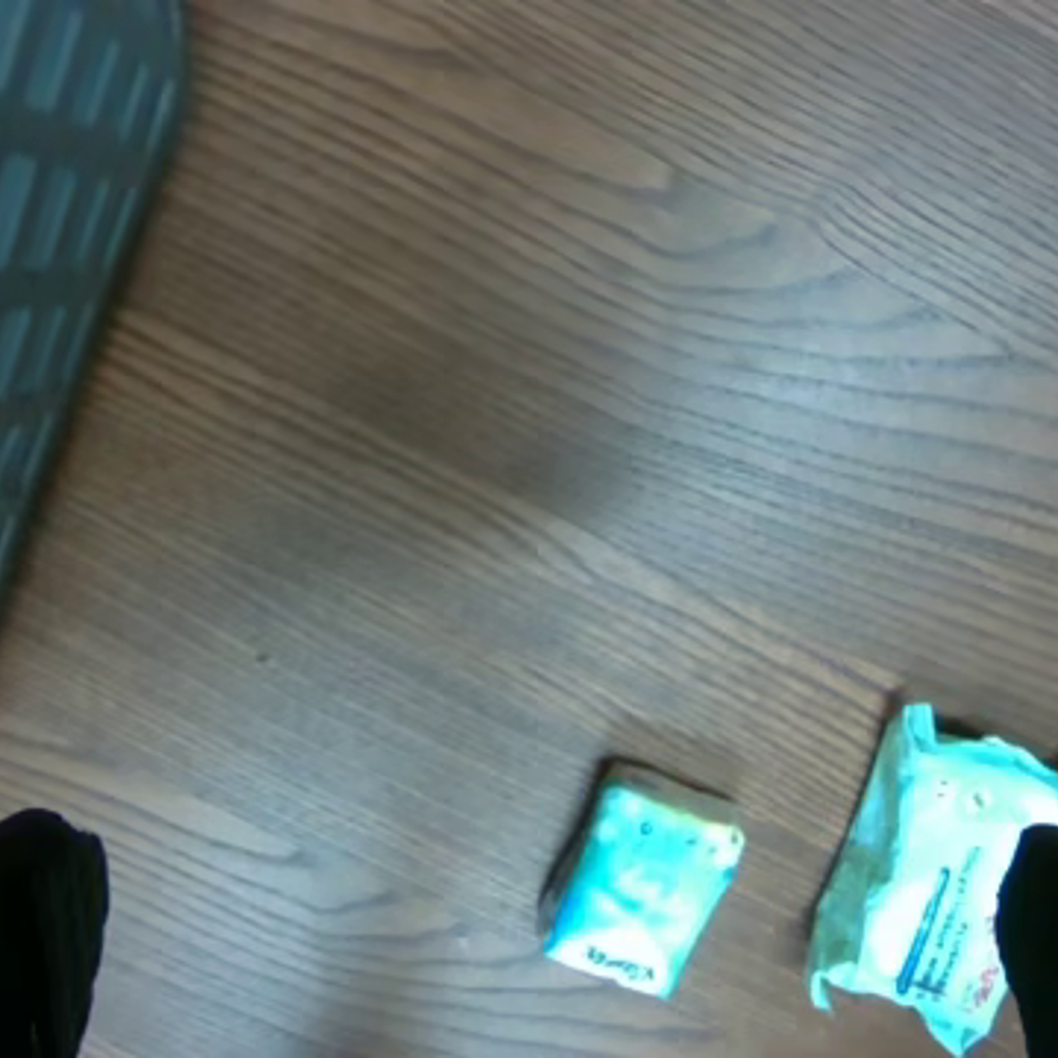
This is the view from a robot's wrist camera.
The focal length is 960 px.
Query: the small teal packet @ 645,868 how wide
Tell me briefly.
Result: 5.4 cm
